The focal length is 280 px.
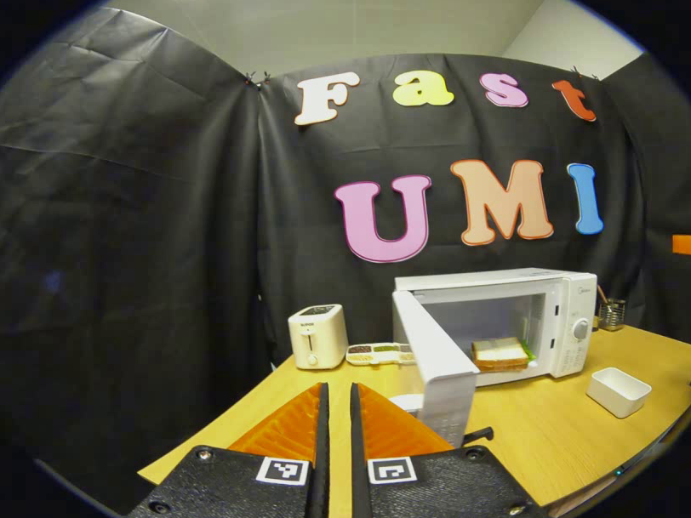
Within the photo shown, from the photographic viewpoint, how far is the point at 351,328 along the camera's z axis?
2.855ft

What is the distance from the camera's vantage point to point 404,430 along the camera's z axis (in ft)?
0.29

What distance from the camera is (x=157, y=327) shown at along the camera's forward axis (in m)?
0.47

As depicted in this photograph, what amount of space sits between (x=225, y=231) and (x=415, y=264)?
0.58 metres

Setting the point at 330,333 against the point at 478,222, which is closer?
the point at 330,333

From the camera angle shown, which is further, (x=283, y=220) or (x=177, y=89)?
(x=283, y=220)

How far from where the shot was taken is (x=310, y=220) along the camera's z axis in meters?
0.89

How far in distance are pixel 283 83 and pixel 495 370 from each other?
1.41 metres

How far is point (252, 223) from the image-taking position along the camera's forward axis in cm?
88.7

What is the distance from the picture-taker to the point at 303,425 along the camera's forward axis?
3.64 inches

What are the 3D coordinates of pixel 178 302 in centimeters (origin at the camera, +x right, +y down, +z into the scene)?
(-38.6, 11.2, 53.7)

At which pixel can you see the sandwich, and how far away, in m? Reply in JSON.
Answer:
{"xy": [500, 353], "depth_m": 0.460}

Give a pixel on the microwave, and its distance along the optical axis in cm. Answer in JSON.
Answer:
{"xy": [565, 312], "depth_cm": 37.9}

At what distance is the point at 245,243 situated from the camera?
83.9 centimetres

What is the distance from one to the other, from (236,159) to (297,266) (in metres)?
0.48

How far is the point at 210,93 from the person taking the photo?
2.263 ft

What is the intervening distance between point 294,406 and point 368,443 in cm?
4.4

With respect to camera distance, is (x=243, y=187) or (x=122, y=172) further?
(x=243, y=187)

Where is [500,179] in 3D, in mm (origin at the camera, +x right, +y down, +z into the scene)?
(490, -286, 727)
